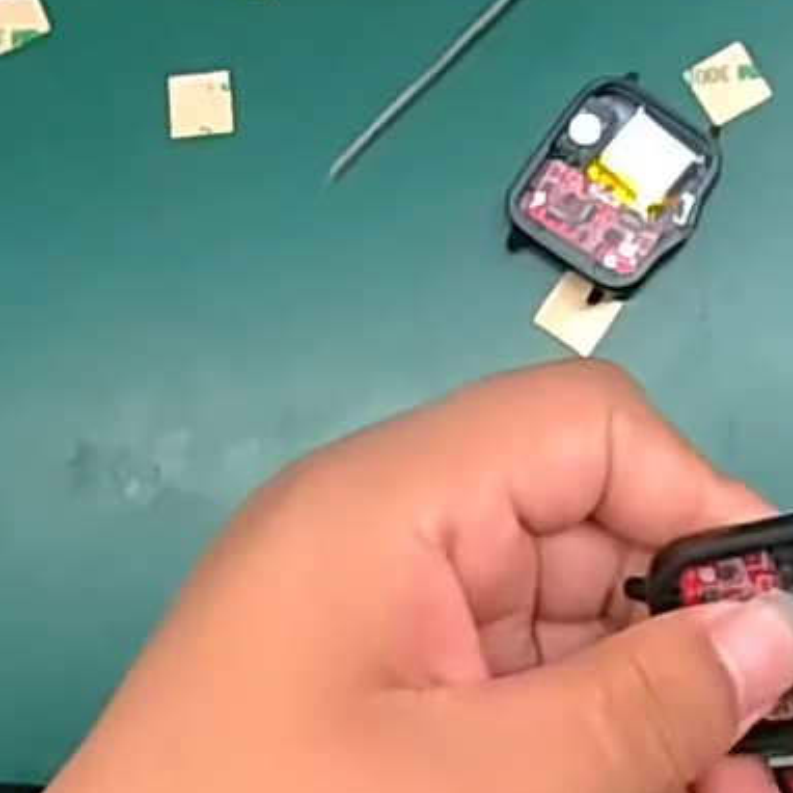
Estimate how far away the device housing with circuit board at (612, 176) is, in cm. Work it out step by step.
Endpoints: (672, 110), (562, 268)
Physical span ~ 4.4 cm
Apparent span = sqrt((672 - 562)**2 + (268 - 110)**2) = 193 px
Focal length ~ 1280 px
Depth = focal length * physical span / apparent span = 1280 * 4.4 / 193 = 29.2 cm
